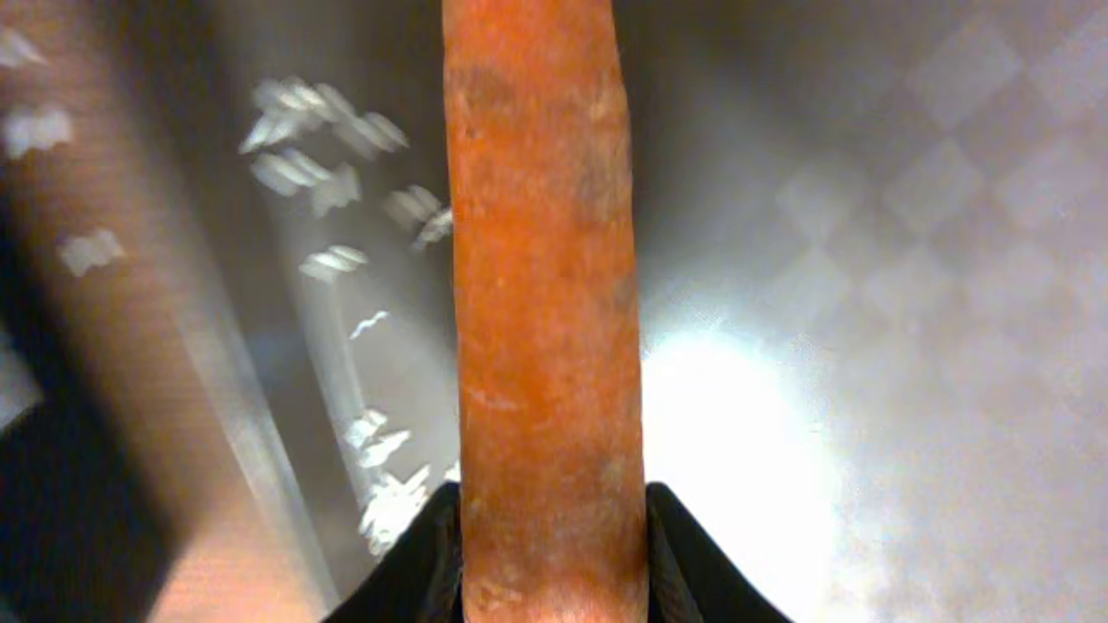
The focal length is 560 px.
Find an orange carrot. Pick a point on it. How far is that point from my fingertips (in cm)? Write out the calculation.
Where the fingertips would meet: at (552, 511), depth ≈ 9.5 cm
Orange carrot: at (546, 296), depth ≈ 7.3 cm
Forward = object depth - fingertip depth = 7.3 - 9.5 = -2.2 cm
Right of the fingertips ≈ -0.1 cm
Down from the fingertips ≈ -3.6 cm
Distance = sqrt(forward^2 + right^2 + down^2) = sqrt((-2.2)^2 + (-0.1)^2 + (-3.6)^2) = 4.2 cm
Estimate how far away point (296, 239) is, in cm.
10.3
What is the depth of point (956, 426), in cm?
11.6
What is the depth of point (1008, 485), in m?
0.123
